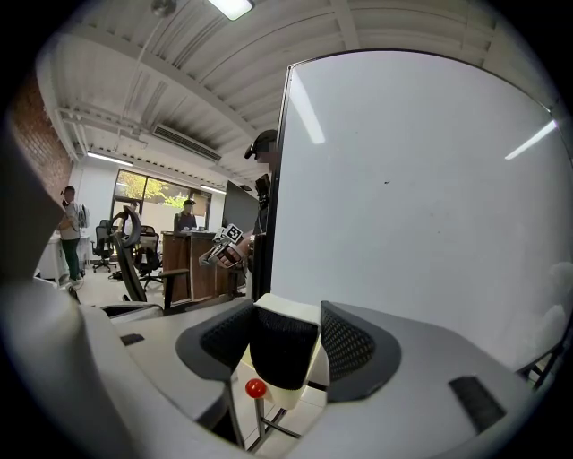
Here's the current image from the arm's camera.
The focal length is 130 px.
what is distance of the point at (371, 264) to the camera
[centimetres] About 18.4cm.
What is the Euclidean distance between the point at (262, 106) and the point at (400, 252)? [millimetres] About 2572mm.
